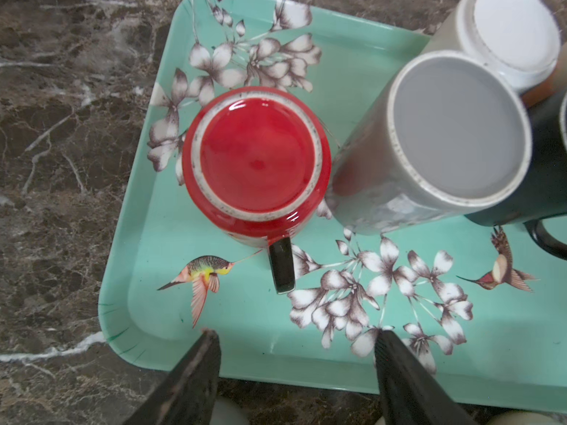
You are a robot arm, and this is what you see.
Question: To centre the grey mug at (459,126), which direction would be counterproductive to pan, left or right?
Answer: left

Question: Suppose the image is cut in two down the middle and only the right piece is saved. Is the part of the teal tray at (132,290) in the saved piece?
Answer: no

